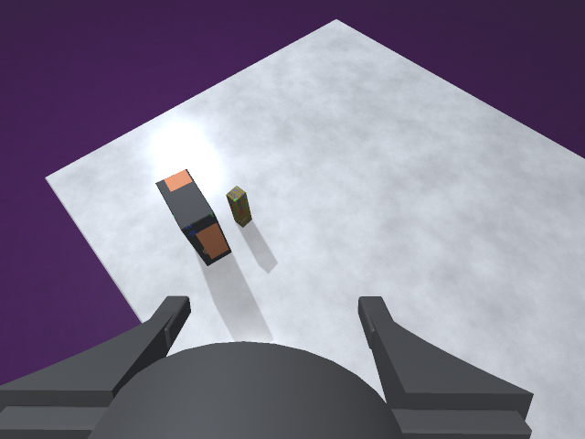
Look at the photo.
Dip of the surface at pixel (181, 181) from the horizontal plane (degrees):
0 deg
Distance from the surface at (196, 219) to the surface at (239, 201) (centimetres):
7 cm
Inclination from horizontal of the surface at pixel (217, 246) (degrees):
90 deg
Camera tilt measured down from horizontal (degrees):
62 deg
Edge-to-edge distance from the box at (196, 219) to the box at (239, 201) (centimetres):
2 cm
